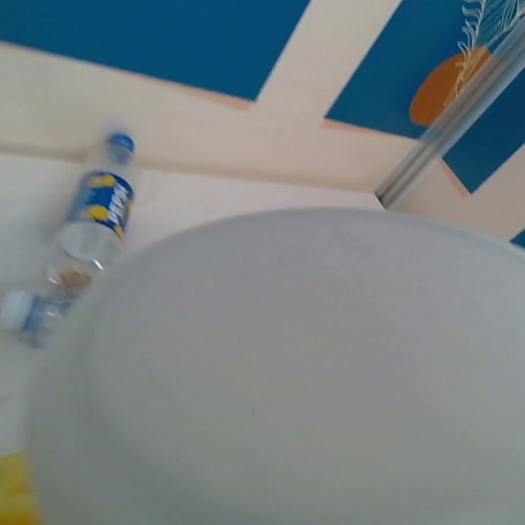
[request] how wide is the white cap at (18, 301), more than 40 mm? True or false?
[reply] False.
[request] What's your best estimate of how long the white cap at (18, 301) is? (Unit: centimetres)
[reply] 3 cm.
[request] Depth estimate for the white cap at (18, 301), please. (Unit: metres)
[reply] 0.36 m.
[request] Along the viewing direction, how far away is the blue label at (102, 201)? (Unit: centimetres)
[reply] 44 cm.
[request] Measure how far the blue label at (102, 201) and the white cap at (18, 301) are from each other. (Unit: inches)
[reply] 5 in.
